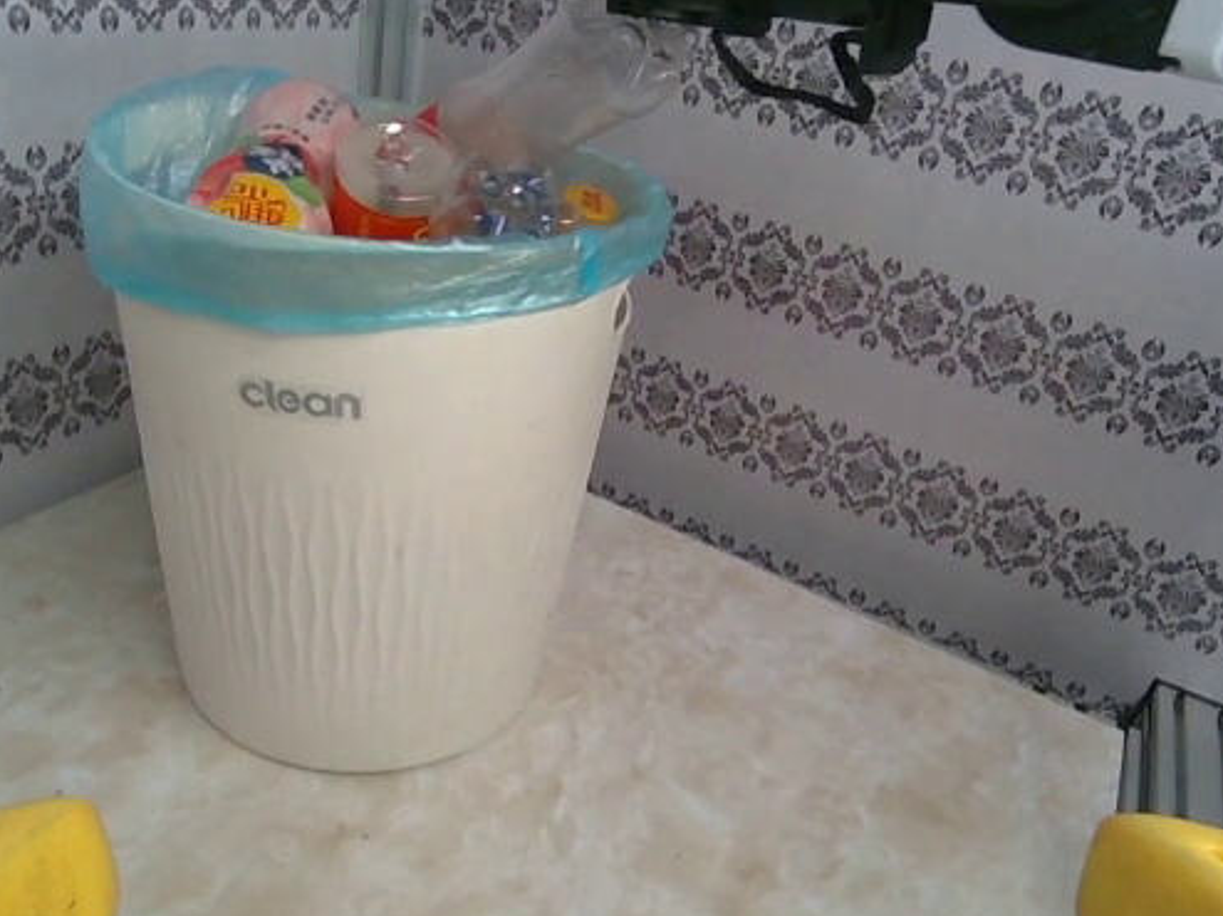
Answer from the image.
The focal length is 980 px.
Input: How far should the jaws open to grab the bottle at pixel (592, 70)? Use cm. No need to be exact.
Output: 5 cm
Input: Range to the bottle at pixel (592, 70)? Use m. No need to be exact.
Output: 0.42 m
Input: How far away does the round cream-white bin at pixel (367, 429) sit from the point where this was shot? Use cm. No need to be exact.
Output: 41 cm
